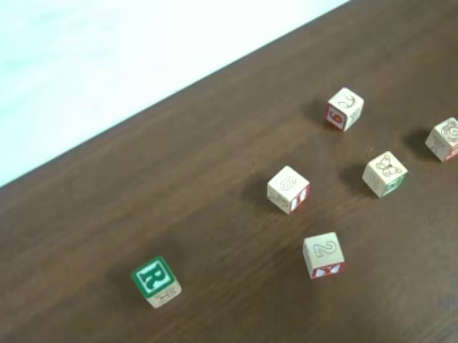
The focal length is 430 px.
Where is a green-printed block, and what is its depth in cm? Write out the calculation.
Pixel: (153, 275)
Edges: (139, 286), (168, 267)
Size in pixels = sqrt((168 - 139)**2 + (286 - 267)**2) = 35 px
Physical size ~ 3.0 cm
Distance = focal length * physical size / size in pixels = 430 * 3.0 / 35 = 36.9 cm
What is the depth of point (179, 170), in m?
0.458
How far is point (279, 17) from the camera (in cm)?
53.0
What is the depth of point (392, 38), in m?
0.566
